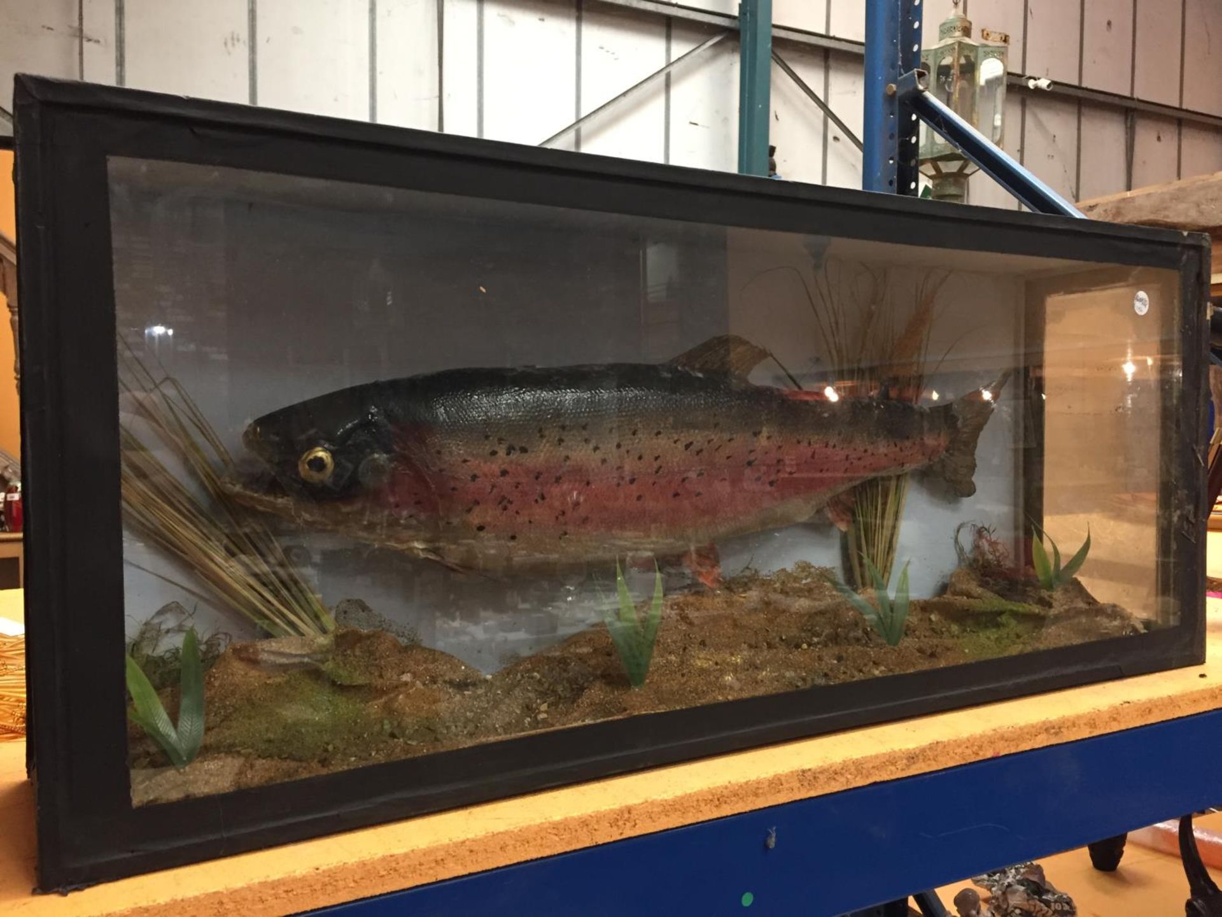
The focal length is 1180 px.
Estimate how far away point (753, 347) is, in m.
1.08
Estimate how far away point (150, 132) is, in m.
0.73
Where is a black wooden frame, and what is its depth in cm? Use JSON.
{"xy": [477, 171], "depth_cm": 82.4}
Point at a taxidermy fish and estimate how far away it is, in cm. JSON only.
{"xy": [596, 458], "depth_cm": 98.7}
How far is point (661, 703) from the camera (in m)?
0.92
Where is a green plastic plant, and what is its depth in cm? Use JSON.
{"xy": [188, 705], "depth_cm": 78.6}
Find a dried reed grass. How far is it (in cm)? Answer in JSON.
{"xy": [875, 376], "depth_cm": 115.5}
